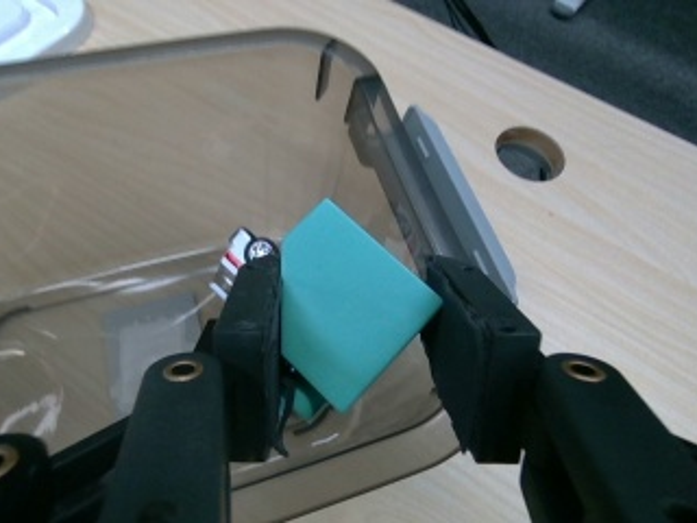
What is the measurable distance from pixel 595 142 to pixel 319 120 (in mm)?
246

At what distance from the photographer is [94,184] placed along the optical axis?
0.22 meters

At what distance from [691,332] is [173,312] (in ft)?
0.99

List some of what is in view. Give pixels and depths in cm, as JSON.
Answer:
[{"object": "teal block", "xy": [349, 297], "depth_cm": 9.3}]

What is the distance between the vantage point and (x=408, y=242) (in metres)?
0.17

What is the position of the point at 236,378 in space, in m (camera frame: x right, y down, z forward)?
(-0.017, 0.018, 0.072)

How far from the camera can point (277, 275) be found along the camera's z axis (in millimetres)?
92

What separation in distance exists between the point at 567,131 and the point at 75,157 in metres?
0.33

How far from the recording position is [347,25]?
38.8 cm

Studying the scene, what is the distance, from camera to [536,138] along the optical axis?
359mm

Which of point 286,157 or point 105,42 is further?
point 105,42

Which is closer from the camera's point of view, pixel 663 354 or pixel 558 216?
pixel 663 354

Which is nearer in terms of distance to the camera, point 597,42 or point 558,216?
point 558,216

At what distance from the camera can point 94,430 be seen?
8.88 inches

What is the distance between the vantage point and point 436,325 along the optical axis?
9.4cm

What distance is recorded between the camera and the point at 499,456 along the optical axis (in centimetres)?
7.9

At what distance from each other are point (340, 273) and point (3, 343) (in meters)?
0.24

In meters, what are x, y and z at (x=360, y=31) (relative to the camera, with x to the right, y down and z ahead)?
(0.009, -0.187, 0.386)
